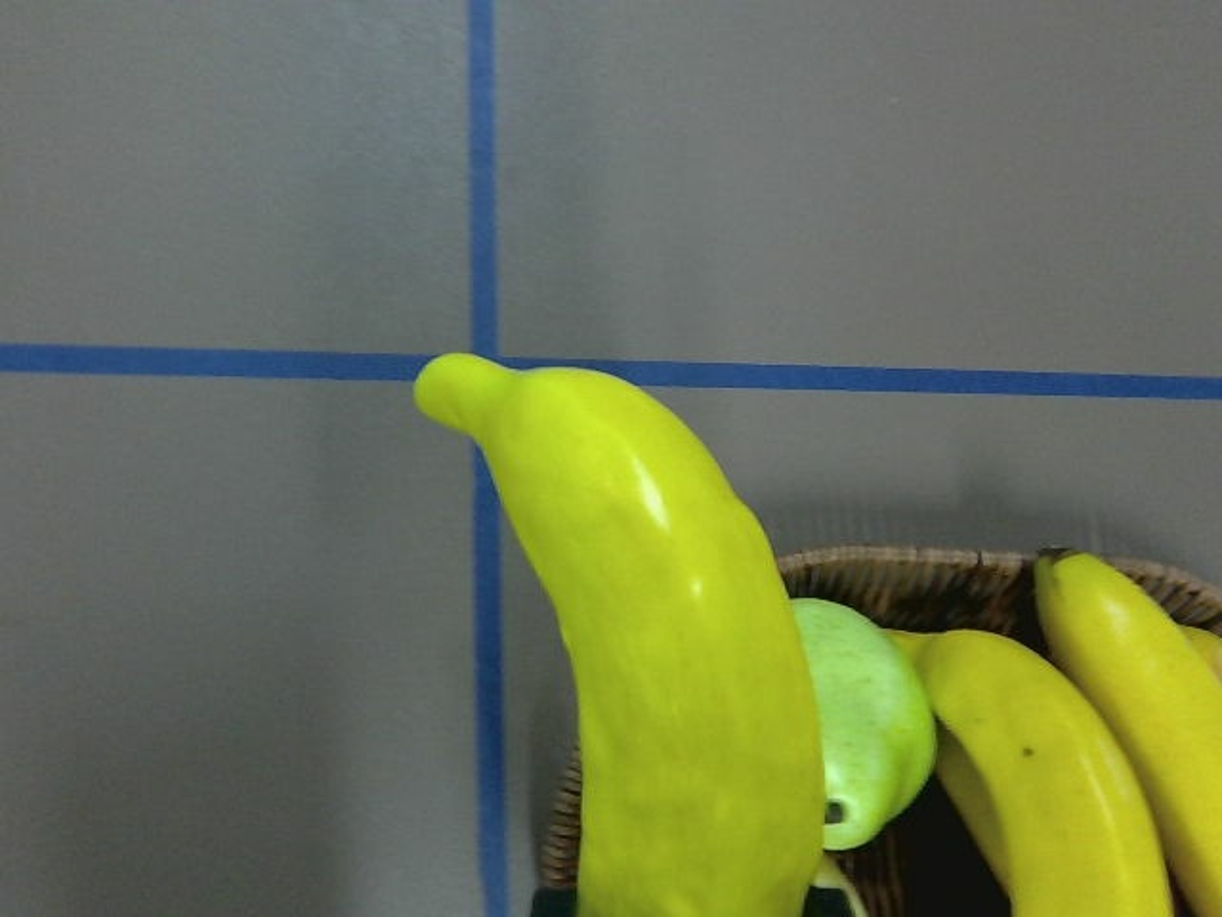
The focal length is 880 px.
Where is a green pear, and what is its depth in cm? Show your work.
Location: (881, 736)
Edge pixels: (856, 612), (885, 824)
Size in pixels = sqrt((885 - 856)^2 + (824 - 612)^2) = 214 px
True size: about 6.3 cm
Depth = focal length * true size / size in pixels = 880 * 6.3 / 214 = 25.9 cm
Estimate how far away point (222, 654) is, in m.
0.310
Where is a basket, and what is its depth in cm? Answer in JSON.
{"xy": [909, 587], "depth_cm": 32.3}
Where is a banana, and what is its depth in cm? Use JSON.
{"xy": [655, 564], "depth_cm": 13.8}
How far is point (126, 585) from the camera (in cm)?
30.8
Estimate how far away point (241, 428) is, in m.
0.321
